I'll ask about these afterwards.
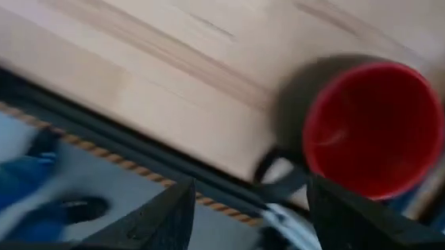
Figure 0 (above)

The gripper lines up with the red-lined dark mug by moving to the right.
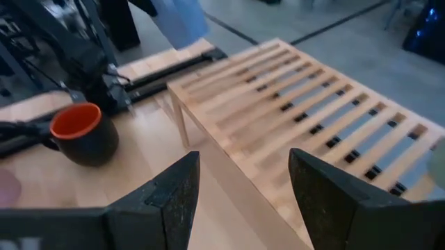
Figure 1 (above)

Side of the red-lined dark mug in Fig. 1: left.
